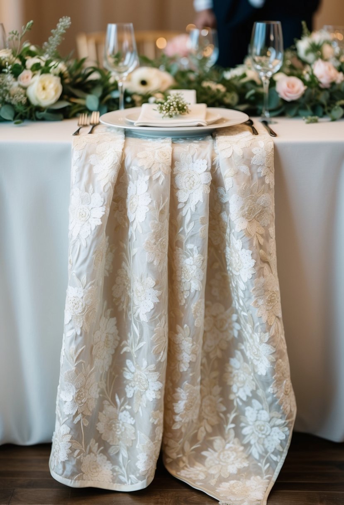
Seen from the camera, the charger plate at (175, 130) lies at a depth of 1.58 metres.
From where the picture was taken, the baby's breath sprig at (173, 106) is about 1.65 metres away.
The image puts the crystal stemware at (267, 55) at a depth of 1.77 metres.
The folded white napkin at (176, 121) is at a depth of 1.60 metres.
